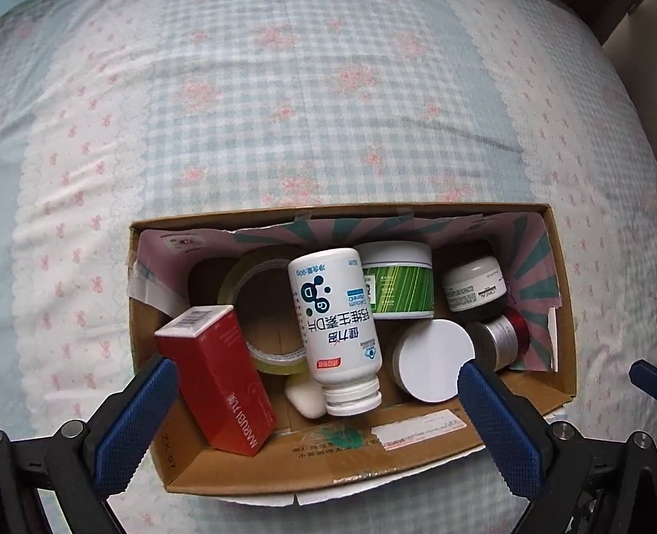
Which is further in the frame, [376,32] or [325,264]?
[376,32]

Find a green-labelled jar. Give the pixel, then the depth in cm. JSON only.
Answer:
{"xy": [398, 280], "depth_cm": 23.0}

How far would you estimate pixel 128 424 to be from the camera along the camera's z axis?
76 mm

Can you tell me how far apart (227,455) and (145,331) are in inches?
4.34

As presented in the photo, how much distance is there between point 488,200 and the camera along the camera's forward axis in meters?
0.330

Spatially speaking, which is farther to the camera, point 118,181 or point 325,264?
point 118,181

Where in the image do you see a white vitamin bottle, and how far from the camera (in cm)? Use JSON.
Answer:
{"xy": [336, 326], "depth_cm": 19.7}

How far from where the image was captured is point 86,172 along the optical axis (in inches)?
10.52

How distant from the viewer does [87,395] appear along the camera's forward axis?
0.774 ft

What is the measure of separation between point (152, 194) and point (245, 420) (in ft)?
0.704

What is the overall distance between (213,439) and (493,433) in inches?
7.89

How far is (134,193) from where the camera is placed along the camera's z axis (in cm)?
27.2

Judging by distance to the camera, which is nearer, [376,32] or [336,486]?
[336,486]

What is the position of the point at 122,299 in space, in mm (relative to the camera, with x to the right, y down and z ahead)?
(-184, 29, 257)

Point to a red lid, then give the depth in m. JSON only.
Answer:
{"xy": [521, 335], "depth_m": 0.257}

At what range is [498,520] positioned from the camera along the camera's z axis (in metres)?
0.262

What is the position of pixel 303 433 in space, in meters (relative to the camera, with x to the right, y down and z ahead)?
(-0.019, 0.132, 0.240)

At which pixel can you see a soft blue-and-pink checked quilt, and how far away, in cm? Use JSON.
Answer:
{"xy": [320, 97], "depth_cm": 31.4}

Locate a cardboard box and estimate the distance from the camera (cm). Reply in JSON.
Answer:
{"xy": [363, 467], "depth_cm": 18.2}

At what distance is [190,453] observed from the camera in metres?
0.197

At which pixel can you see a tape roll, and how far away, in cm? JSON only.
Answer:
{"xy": [266, 307], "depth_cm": 27.4}

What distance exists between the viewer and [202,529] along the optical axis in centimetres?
22.9

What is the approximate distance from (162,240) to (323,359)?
0.130 meters
